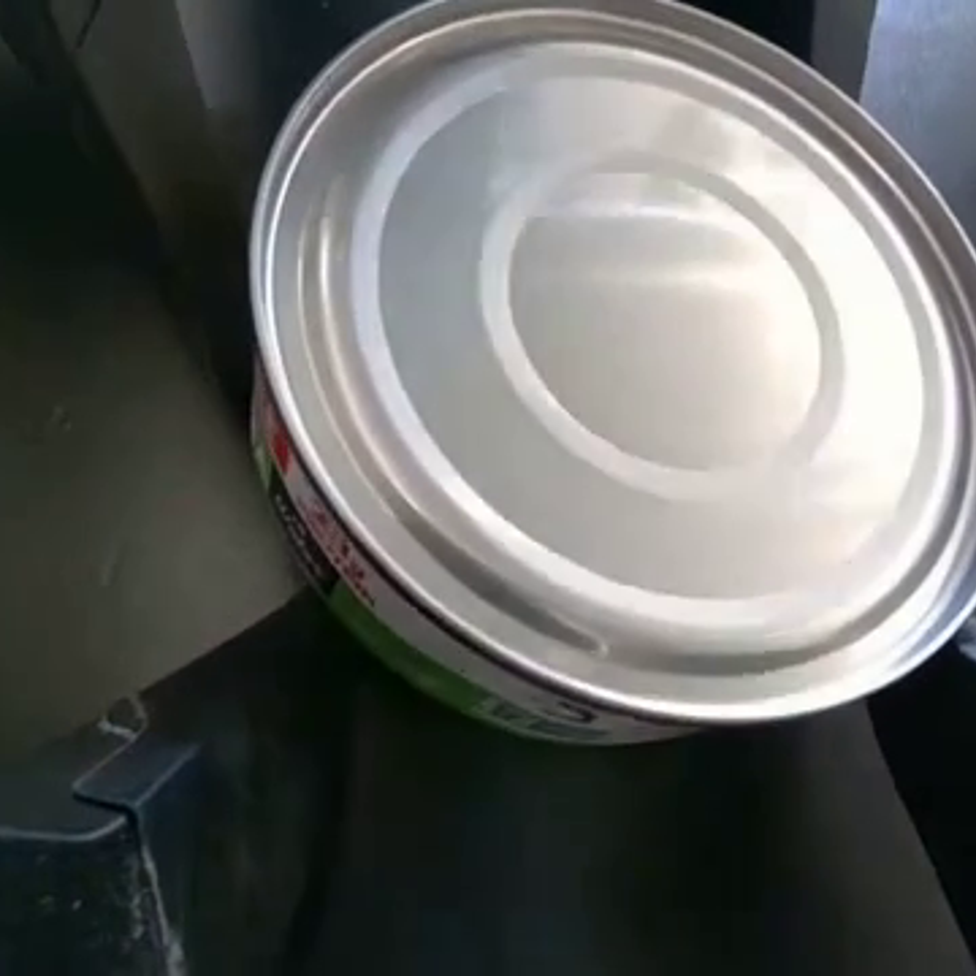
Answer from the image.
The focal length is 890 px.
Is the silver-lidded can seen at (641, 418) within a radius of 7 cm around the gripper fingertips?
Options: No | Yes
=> Yes
